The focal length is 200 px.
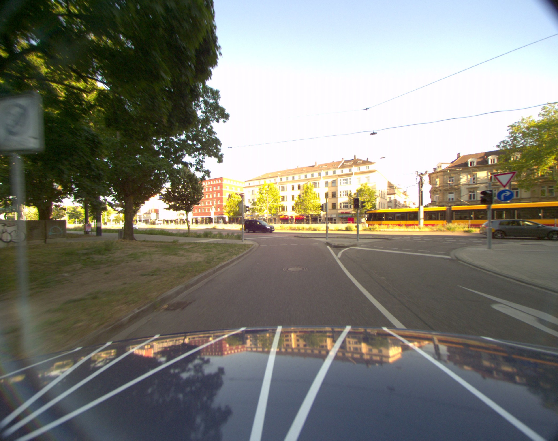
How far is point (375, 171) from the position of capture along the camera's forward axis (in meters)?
54.6

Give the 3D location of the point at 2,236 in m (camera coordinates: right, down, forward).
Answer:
(-3.00, 0.18, 2.24)

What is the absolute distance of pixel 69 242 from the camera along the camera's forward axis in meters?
14.3

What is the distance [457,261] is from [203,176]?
51.5 ft

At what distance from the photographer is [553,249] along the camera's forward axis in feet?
33.3

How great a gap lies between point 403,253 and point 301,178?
58653 millimetres

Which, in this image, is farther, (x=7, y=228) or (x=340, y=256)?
(x=340, y=256)

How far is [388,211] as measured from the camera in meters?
35.9

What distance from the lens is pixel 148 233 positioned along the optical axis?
78.7 ft

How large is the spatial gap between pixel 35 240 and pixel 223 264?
12.2 metres

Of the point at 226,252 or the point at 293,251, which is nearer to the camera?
the point at 226,252

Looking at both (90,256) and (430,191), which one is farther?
(430,191)

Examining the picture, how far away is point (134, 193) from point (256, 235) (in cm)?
1323

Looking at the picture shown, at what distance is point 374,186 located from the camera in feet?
180

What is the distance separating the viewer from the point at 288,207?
68654 millimetres

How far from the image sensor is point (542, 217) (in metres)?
26.3

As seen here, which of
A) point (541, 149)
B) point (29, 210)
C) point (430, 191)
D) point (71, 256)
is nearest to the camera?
point (71, 256)

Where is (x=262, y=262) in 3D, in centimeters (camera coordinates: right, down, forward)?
(-65, 173, 840)

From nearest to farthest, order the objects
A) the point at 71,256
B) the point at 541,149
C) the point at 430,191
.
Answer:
the point at 71,256, the point at 541,149, the point at 430,191

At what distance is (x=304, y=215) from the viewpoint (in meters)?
66.1

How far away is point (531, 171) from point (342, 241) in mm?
44101

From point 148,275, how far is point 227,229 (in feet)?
102

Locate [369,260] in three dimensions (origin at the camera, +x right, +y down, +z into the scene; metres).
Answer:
(3.74, 1.65, 8.36)
